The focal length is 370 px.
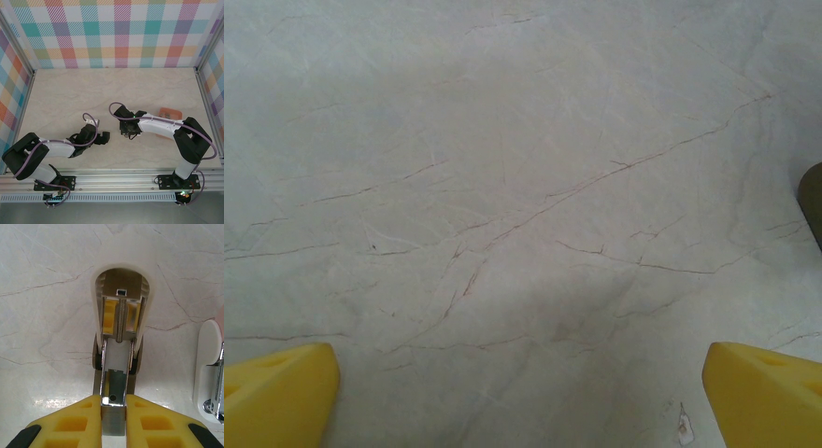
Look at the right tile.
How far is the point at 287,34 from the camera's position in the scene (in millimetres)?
132

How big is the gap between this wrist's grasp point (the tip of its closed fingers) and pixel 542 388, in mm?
21

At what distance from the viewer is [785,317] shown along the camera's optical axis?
0.136 metres

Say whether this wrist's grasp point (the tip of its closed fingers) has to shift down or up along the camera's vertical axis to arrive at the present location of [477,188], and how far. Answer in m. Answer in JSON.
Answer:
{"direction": "up", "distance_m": 0.048}

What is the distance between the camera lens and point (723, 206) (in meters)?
0.148

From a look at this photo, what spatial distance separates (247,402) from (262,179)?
0.238 ft

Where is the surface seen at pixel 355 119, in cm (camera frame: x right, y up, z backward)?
(-5.6, 3.6, -12.6)

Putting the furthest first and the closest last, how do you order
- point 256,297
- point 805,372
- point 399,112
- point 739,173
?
point 739,173
point 399,112
point 256,297
point 805,372

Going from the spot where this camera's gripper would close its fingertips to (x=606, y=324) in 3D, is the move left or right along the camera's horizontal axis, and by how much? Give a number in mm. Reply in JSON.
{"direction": "right", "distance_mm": 28}

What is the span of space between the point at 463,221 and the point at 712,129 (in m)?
0.120

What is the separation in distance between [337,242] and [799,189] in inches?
7.23

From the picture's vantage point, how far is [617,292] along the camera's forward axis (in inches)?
4.89

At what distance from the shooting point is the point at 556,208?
131 millimetres

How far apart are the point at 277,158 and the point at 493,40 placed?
9.4 centimetres

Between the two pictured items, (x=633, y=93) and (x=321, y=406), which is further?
(x=633, y=93)

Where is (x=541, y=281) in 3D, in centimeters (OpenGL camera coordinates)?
(0.8, -1.9, -12.0)

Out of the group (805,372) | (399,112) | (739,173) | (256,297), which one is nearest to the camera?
(805,372)

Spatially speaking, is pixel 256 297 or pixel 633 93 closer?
pixel 256 297

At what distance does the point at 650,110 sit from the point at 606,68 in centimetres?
2.7

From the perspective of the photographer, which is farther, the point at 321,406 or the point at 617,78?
the point at 617,78

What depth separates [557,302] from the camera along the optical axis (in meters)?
0.118

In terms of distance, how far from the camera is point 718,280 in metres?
0.135

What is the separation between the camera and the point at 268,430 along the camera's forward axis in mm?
69

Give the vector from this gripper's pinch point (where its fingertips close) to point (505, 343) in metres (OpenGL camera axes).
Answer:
(-0.004, -0.001, -0.018)

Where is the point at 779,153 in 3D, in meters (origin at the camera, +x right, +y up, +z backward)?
(0.120, 0.033, -0.167)

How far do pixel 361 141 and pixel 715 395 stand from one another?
0.419ft

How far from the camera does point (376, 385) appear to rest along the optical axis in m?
0.099
